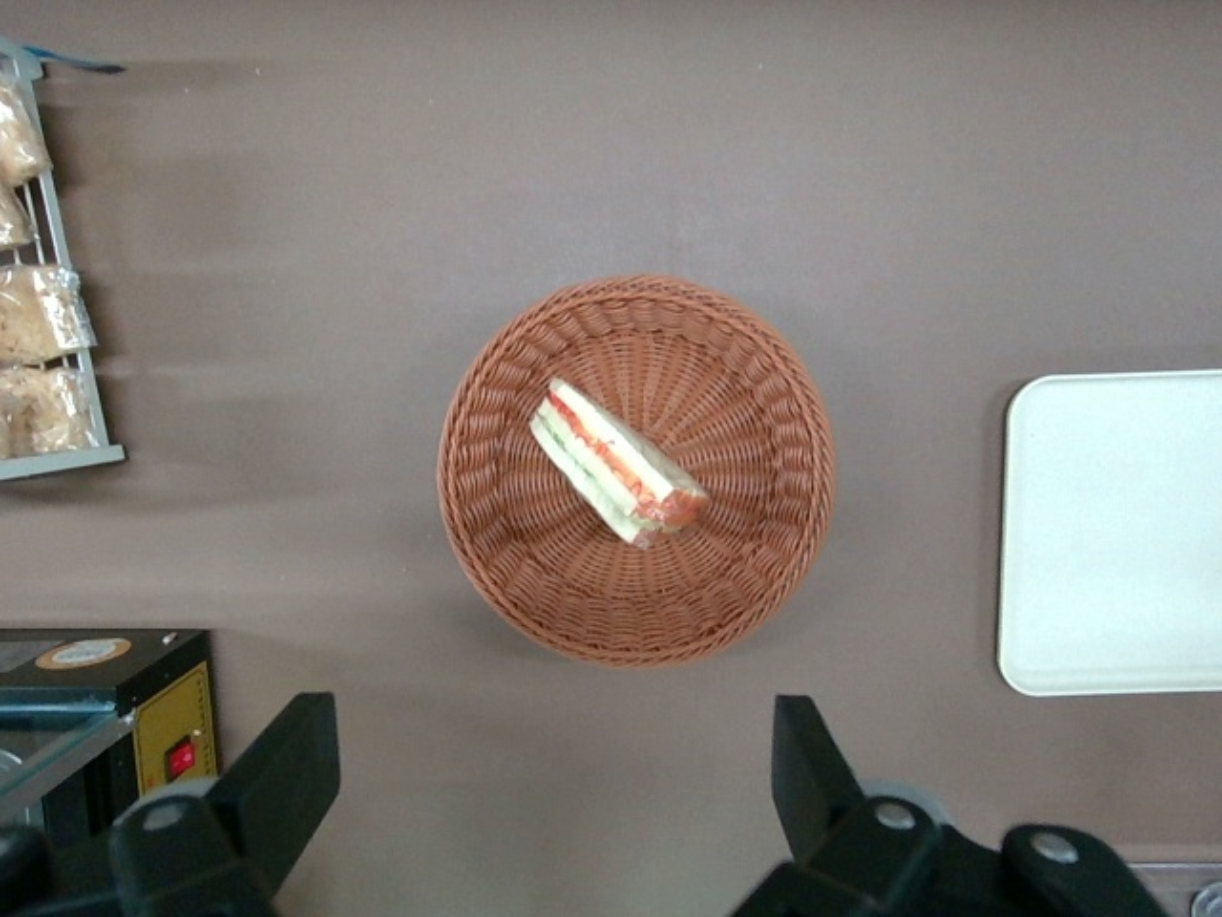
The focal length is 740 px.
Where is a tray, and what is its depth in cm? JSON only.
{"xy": [1114, 457], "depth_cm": 58.8}
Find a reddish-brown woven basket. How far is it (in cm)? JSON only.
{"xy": [659, 348], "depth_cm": 57.0}
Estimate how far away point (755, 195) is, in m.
0.567
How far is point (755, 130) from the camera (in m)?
0.561
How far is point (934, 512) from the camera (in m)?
0.599
